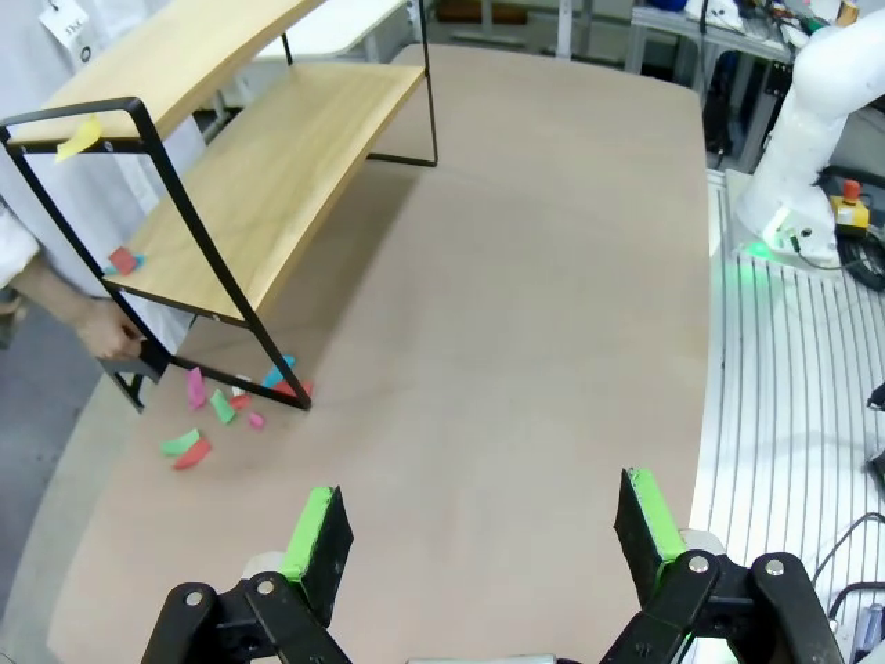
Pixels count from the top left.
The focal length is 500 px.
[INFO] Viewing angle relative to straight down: 33 deg
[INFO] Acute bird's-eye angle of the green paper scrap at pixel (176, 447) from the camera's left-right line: 25 deg
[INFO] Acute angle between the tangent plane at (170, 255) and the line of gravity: 90 deg
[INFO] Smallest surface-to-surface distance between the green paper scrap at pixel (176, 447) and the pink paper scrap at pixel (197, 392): 3.0cm
